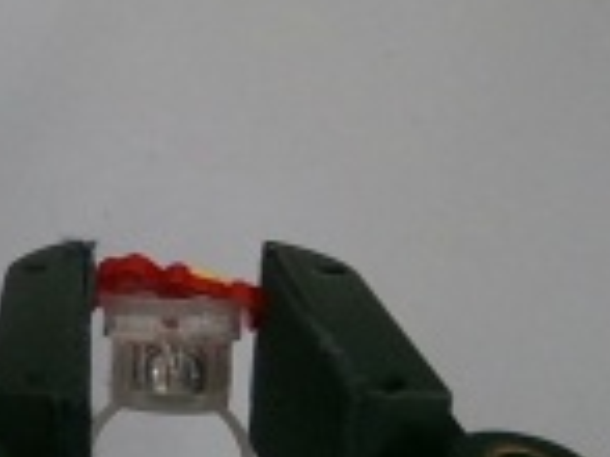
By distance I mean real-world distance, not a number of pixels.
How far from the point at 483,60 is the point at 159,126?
0.307 feet

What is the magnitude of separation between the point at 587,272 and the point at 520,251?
1.7cm

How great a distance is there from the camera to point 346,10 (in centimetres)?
26.1

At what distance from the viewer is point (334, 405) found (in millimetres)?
81

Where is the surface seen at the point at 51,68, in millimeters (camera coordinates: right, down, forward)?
(-66, -42, 228)

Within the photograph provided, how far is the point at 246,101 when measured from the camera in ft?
0.782

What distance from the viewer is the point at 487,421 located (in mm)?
215

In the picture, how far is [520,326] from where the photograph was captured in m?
0.229

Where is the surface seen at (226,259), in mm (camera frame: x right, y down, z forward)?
(-19, 7, 216)

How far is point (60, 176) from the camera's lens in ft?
0.703

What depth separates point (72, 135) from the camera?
0.220 meters

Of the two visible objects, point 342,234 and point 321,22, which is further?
point 321,22

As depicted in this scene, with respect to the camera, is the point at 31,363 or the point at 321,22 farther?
the point at 321,22

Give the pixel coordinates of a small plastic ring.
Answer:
[172, 388]

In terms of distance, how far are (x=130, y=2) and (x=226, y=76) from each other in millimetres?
34

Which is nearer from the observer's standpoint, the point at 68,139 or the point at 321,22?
the point at 68,139

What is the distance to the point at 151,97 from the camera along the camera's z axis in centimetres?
23.2

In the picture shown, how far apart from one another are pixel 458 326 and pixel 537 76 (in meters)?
0.081
